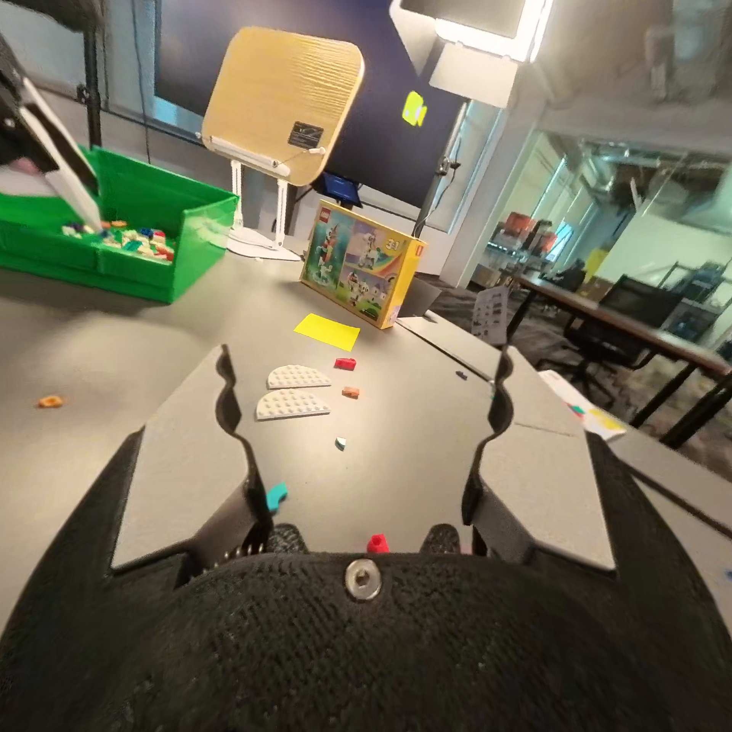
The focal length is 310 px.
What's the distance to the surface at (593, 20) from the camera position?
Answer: ~3.167 meters
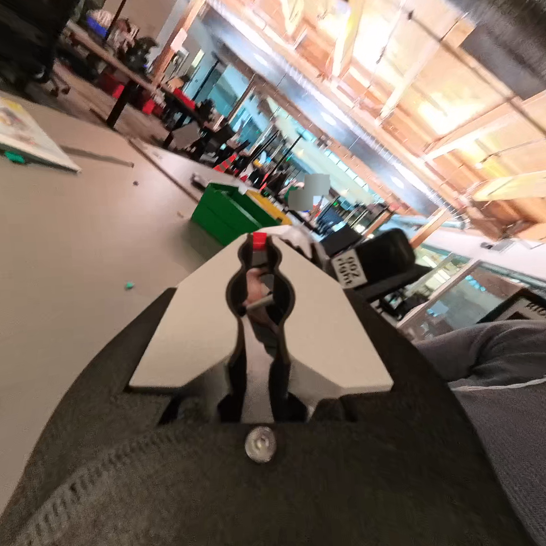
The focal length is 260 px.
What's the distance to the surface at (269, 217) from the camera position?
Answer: ~0.791 meters
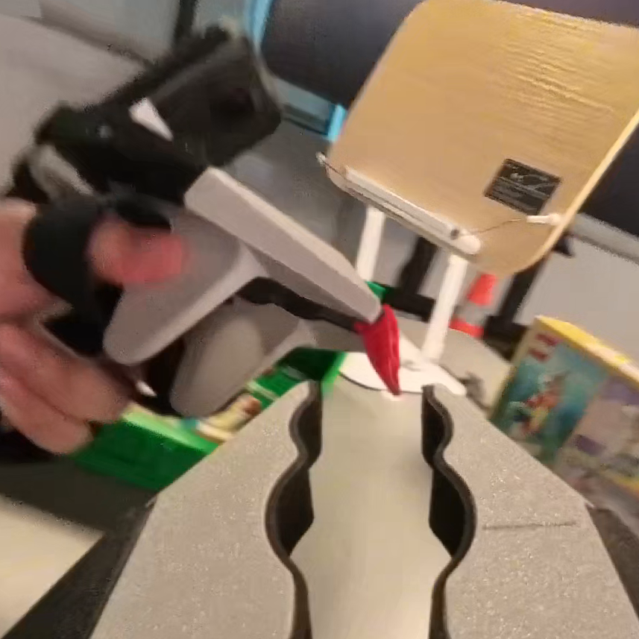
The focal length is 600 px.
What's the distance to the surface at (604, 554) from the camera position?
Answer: ~0.077 meters
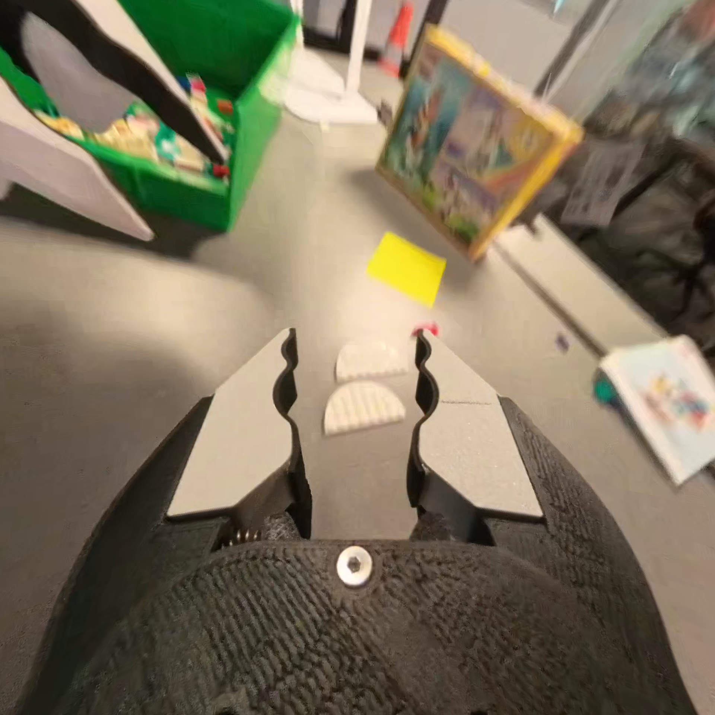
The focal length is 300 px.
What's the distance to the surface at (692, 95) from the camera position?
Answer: ~4.051 meters
